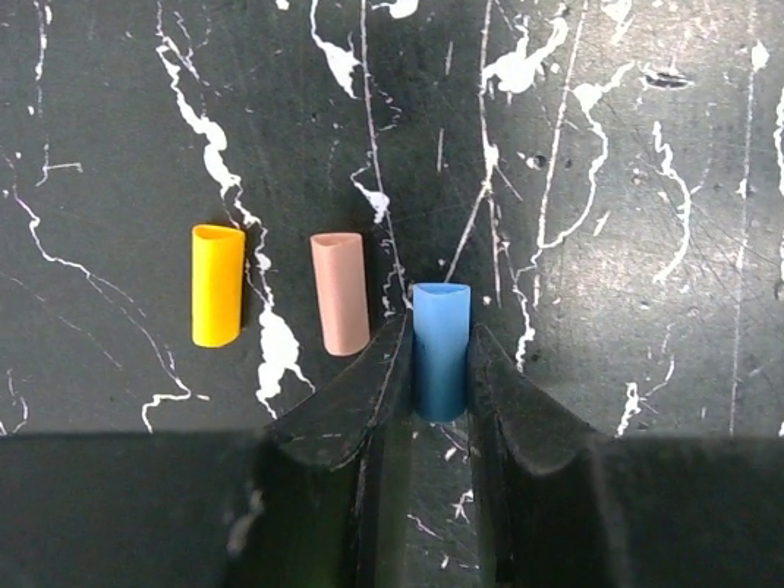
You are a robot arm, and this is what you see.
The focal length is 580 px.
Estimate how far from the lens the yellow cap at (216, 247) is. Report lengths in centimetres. 14.3 centimetres
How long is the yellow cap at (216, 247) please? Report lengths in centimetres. 3.2 centimetres
